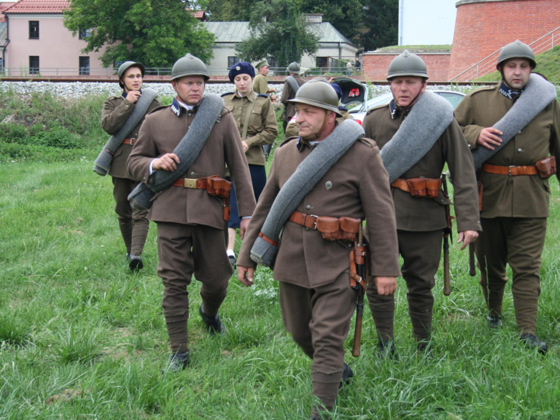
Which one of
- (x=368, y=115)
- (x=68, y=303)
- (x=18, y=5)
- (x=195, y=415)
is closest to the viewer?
(x=195, y=415)

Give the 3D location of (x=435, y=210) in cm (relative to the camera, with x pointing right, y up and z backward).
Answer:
(113, -1, -467)

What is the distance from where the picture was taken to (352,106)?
47.2ft

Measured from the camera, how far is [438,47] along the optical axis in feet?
139

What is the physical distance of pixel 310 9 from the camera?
60.4 metres

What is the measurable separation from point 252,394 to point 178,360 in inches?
28.0

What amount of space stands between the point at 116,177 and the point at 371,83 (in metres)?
15.8

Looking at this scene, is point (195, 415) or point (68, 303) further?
point (68, 303)

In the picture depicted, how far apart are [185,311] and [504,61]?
10.1 feet

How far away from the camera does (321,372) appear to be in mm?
3660

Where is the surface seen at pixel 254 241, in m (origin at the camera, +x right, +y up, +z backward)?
(-0.17, -0.20, -4.16)

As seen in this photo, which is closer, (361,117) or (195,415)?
(195,415)

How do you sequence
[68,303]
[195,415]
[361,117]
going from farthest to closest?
[361,117] → [68,303] → [195,415]

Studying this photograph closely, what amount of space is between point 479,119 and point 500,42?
2950 cm

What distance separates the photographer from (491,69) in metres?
30.8

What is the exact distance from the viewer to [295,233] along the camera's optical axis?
395cm

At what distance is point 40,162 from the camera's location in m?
16.5

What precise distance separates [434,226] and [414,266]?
329 mm

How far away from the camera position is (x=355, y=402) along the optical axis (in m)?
3.92

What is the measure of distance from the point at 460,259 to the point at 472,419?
3633mm

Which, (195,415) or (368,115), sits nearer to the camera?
(195,415)

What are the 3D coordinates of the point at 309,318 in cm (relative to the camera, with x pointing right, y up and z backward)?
(18, -68, -403)

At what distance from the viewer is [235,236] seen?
8001 millimetres
